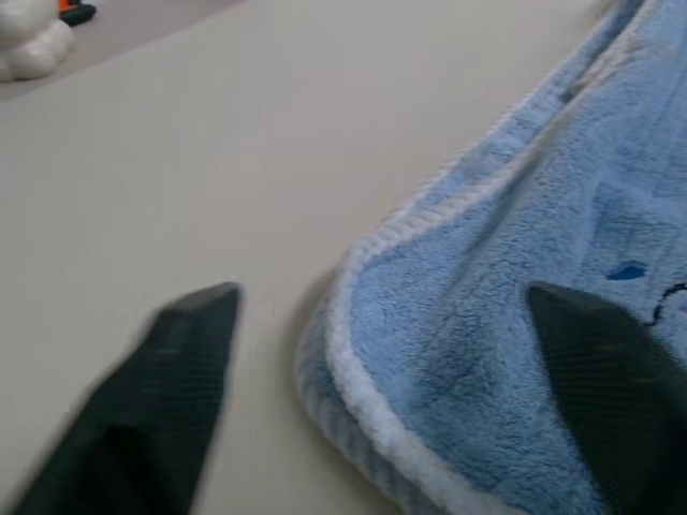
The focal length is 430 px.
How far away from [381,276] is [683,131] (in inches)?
5.78

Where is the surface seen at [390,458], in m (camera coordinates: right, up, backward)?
(0.010, -0.044, -0.093)

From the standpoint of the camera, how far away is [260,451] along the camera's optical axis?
100 mm

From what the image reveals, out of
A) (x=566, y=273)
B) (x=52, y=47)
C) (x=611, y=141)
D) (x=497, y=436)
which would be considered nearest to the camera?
(x=497, y=436)

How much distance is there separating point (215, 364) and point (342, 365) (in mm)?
34

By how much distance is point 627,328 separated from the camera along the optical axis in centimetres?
6.9

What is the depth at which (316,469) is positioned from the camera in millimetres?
97

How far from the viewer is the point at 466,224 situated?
0.144 metres

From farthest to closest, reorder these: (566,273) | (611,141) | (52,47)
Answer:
(52,47) → (611,141) → (566,273)

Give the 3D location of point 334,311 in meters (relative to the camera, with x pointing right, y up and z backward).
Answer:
(-0.003, -0.014, -0.118)

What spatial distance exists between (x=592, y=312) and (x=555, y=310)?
1.2 cm

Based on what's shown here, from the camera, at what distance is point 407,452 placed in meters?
0.095

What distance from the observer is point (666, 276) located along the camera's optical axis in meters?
0.124

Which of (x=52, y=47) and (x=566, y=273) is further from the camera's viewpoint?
(x=52, y=47)

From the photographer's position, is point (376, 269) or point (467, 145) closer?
point (376, 269)

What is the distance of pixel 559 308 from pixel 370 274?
0.058 meters

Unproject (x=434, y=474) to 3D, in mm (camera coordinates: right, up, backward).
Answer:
(20, -47, -92)

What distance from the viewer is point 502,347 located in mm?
109

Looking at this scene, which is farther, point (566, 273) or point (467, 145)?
point (467, 145)

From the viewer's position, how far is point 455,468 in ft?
0.305

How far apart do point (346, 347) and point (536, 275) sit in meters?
0.060

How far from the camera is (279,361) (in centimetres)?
12.0

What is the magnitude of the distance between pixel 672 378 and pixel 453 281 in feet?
0.232
